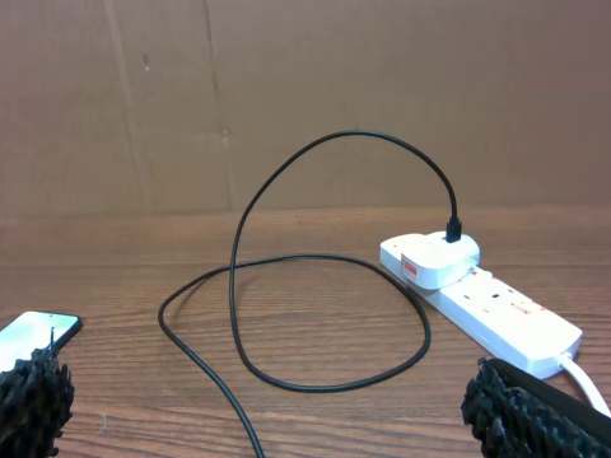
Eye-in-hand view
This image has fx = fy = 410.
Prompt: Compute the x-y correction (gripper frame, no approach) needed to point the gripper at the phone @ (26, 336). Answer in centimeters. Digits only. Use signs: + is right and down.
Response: (-24.8, 19.1)

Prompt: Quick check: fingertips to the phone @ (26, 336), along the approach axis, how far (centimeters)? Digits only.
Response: 24.6

